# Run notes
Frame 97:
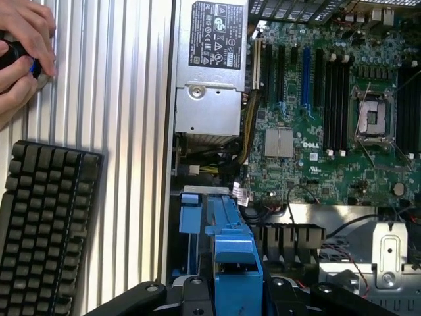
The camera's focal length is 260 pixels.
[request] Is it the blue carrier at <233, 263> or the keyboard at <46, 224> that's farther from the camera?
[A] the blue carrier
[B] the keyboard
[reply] [B] the keyboard
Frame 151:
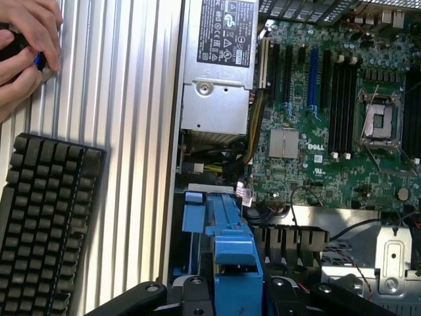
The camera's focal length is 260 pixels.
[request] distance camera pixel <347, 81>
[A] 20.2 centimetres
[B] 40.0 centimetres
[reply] [B] 40.0 centimetres
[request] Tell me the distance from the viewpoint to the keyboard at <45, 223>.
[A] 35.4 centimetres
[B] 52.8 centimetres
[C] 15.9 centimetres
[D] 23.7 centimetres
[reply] [A] 35.4 centimetres
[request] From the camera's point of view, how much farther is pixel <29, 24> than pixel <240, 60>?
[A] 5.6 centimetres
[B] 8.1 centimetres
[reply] [B] 8.1 centimetres
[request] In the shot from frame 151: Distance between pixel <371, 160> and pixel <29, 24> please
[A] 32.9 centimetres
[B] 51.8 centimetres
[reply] [B] 51.8 centimetres
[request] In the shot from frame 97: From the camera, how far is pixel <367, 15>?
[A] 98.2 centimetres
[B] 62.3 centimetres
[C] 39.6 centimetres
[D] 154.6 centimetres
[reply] [C] 39.6 centimetres
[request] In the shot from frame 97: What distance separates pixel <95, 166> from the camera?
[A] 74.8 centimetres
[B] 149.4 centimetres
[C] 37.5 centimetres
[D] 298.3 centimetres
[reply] [C] 37.5 centimetres
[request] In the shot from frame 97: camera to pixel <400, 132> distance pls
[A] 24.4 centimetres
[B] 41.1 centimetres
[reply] [B] 41.1 centimetres
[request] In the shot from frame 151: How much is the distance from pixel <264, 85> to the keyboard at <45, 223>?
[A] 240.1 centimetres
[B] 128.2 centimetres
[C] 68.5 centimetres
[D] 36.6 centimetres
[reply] [D] 36.6 centimetres
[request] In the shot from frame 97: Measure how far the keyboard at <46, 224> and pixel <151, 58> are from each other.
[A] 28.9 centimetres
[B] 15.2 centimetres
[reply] [A] 28.9 centimetres
